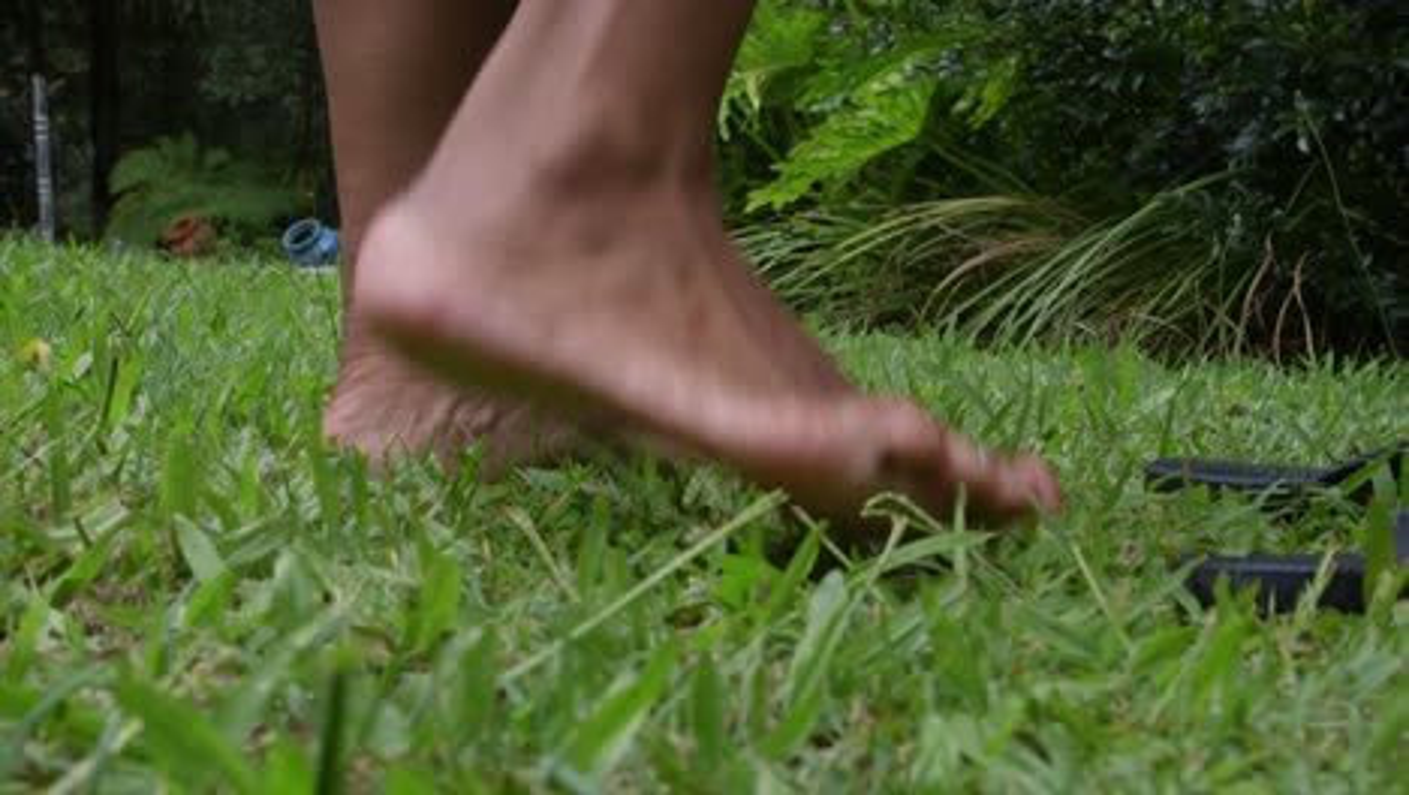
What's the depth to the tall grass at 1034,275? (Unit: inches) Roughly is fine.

147

